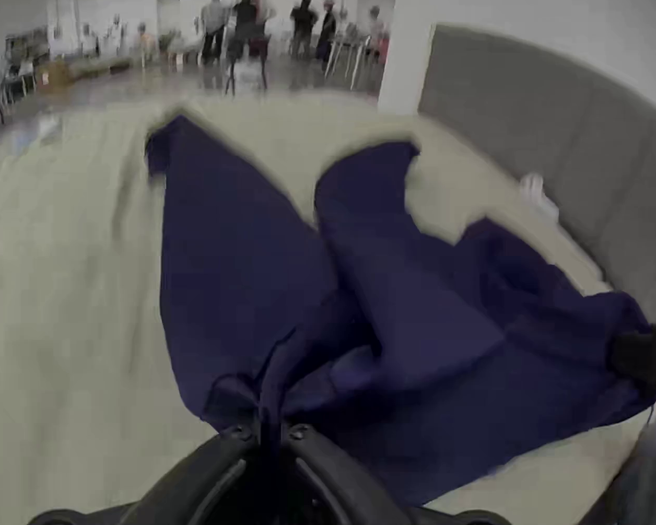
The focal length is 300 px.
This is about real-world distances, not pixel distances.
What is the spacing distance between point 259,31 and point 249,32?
0.302ft

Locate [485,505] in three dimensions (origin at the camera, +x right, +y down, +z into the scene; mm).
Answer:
(119, 157, 140)

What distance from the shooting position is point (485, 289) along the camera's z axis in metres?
0.250

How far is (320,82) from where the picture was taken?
2873mm

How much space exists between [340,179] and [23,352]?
0.320 m

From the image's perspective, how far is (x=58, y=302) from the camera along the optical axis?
6.39 inches

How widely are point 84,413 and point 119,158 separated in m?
0.336

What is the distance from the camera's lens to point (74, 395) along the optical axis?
0.124 metres

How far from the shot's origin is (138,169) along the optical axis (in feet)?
0.989

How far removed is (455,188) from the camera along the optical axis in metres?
0.424

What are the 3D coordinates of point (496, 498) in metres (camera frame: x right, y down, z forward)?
(0.130, 0.156, 0.144)

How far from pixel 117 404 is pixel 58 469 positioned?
0.197 ft

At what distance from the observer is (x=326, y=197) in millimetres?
278

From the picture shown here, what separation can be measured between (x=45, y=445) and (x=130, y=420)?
65mm

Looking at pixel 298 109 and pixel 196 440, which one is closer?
pixel 196 440

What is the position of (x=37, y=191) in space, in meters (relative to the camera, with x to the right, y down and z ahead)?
(-0.358, -0.105, 0.244)

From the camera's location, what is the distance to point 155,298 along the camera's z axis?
19.0 cm

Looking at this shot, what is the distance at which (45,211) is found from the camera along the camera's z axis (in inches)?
8.81

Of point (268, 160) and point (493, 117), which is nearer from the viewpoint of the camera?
point (268, 160)

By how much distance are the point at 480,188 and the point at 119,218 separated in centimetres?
50.8

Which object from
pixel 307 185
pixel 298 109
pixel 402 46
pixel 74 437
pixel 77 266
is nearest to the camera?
pixel 74 437

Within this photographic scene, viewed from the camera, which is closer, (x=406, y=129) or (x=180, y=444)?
(x=180, y=444)

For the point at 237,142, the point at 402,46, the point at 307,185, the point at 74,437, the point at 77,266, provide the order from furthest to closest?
the point at 402,46
the point at 237,142
the point at 307,185
the point at 77,266
the point at 74,437
